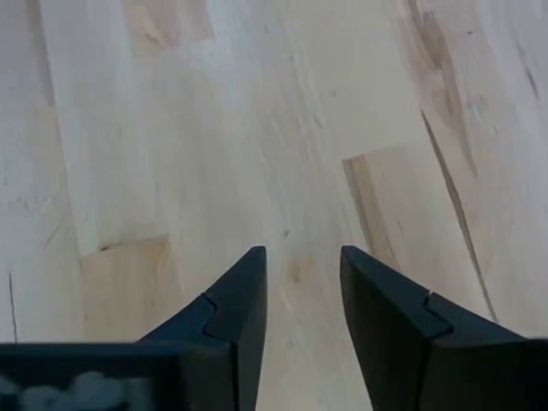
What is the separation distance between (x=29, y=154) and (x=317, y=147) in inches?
5.64

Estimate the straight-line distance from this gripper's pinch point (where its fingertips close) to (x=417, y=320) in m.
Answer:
0.05

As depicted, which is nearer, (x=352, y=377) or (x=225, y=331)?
(x=225, y=331)

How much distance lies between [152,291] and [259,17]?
0.479ft

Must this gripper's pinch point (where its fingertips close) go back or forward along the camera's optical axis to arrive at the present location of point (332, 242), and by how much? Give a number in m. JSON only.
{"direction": "forward", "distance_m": 0.060}

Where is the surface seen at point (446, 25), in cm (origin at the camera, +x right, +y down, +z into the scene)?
(8.7, -9.0, 18.4)

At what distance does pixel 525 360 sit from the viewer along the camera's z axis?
3.9 cm

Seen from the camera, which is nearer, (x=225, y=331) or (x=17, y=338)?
(x=225, y=331)

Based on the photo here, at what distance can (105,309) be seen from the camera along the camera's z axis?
0.557 feet

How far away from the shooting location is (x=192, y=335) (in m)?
0.06

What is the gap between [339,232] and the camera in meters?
0.17

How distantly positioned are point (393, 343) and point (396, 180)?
0.11 m

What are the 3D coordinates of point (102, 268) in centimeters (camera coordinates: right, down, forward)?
(-8.0, 3.0, 17.3)

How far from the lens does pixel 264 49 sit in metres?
0.19

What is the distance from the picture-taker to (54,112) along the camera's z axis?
18.8cm

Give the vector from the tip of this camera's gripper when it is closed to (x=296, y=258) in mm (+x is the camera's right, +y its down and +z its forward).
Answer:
(-1, 6, 60)

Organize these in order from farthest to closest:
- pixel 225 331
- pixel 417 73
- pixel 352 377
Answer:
pixel 417 73 → pixel 352 377 → pixel 225 331

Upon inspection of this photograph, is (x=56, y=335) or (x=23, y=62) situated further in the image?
(x=23, y=62)

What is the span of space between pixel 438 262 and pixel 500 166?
5.4 centimetres

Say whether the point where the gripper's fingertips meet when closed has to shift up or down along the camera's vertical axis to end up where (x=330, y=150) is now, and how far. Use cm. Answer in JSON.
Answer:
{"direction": "up", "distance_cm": 4.5}

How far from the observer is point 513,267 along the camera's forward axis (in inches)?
6.40

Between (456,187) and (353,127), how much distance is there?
55mm

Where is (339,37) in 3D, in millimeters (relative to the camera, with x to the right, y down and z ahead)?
(33, -85, 186)

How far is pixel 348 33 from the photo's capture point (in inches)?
7.33

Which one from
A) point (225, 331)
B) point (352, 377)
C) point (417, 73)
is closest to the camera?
point (225, 331)

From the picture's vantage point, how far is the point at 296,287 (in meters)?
0.17

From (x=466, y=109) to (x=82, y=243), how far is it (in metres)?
0.19
